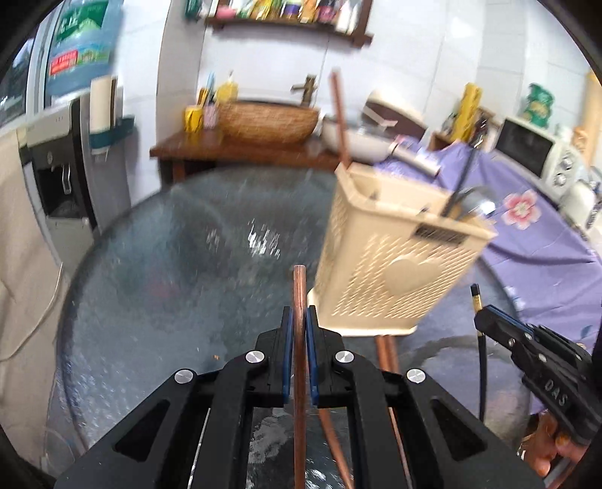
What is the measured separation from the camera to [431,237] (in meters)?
0.15

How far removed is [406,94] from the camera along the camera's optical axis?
0.91 meters

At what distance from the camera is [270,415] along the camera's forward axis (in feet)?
0.53

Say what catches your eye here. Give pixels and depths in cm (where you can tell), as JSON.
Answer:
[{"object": "reddish-brown wooden chopstick", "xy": [300, 301], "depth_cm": 12.0}, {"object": "round textured-glass counter", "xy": [158, 285]}]

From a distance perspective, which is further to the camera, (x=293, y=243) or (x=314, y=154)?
(x=314, y=154)

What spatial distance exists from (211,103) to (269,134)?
17.52 inches

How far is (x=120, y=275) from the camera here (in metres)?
0.23

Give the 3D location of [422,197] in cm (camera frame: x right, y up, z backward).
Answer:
(12.0, 5.5, -20.0)

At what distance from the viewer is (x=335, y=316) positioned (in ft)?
0.70

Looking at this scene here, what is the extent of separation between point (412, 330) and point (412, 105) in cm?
121.6

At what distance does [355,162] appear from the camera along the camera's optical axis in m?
0.73

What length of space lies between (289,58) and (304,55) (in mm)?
74

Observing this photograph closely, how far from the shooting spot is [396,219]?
5.43 inches

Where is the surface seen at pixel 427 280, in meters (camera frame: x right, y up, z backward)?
(0.112, -0.024, -0.180)

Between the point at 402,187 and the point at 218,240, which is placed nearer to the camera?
the point at 402,187

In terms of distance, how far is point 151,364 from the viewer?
168mm

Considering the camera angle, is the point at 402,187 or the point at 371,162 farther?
the point at 371,162

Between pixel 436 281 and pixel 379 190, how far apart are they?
98 mm
